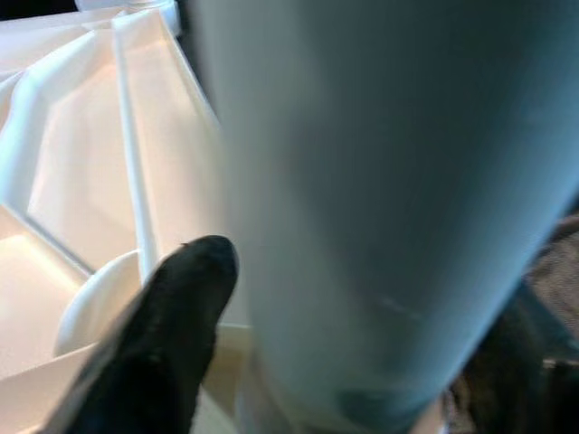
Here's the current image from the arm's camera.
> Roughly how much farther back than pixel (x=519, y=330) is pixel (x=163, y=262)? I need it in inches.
0.9
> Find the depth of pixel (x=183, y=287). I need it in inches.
2.8
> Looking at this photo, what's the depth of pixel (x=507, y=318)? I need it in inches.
2.6
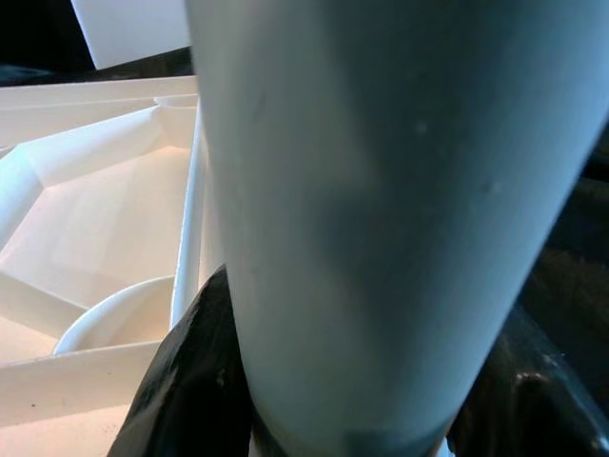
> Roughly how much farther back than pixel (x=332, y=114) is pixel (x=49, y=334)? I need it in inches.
4.1
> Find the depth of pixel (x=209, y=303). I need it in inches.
2.7
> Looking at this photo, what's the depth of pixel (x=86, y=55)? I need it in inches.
19.8
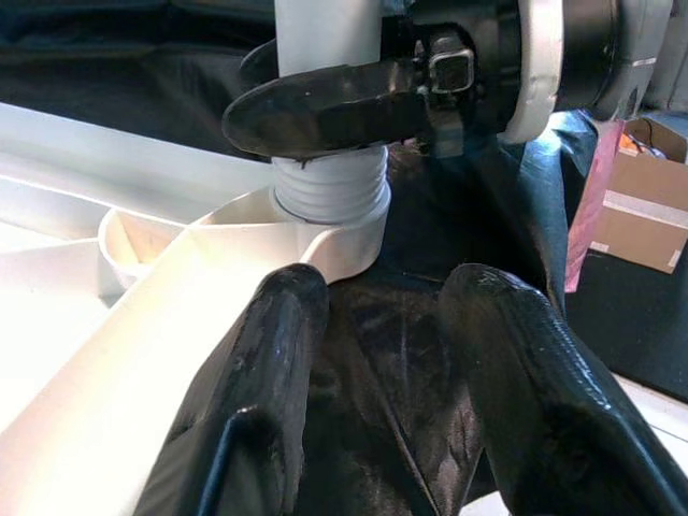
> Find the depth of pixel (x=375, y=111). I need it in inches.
5.2
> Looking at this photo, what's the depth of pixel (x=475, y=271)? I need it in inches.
3.5
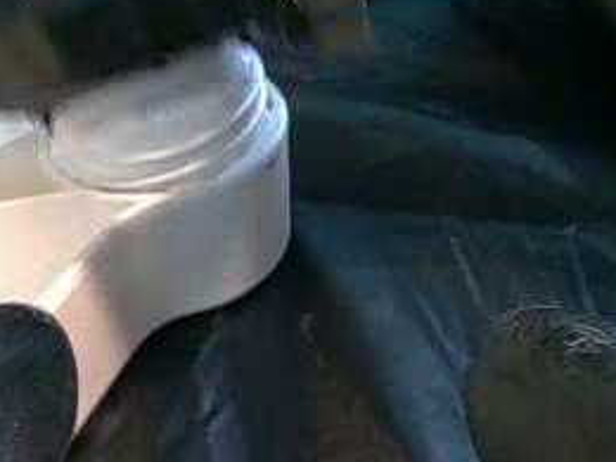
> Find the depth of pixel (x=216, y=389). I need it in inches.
7.9
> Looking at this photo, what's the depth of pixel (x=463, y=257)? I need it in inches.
8.9
